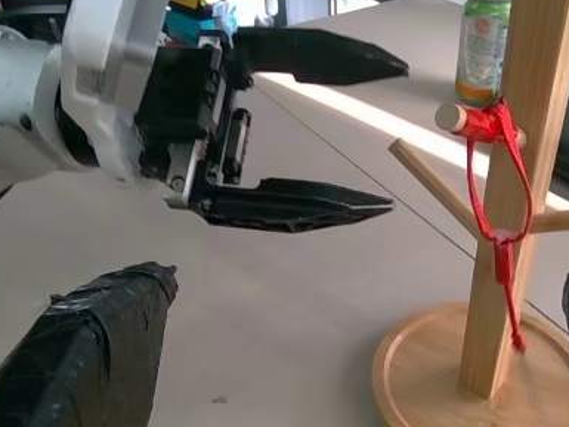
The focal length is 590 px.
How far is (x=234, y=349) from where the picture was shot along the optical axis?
1.174ft

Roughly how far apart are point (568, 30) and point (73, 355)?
191 mm

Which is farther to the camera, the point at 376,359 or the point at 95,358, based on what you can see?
the point at 376,359

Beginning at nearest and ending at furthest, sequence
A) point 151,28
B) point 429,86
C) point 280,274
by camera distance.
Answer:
1. point 151,28
2. point 280,274
3. point 429,86

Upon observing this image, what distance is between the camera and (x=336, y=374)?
334mm

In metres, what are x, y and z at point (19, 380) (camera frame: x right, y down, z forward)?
(-0.029, 0.018, 0.063)

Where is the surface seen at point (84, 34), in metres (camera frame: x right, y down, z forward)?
(-0.062, -0.056, 0.185)

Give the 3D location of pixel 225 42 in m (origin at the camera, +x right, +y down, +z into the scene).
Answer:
(-0.025, -0.073, 0.254)

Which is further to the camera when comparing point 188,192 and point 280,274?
point 280,274

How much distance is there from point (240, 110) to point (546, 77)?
13.4 cm

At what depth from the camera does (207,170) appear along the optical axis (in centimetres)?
24.7

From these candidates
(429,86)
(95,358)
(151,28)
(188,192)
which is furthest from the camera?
(429,86)

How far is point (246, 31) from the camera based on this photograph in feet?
0.85

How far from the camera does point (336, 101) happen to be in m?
0.64

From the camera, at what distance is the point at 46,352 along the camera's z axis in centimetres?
6.7

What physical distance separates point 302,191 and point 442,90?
454 mm

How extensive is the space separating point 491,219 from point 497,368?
0.09m

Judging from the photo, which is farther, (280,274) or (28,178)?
(280,274)

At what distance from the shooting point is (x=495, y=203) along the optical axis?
0.23m

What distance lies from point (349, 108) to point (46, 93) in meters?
0.42

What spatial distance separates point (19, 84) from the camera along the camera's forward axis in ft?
0.77

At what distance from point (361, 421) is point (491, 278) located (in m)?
0.11

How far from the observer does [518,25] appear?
200 millimetres
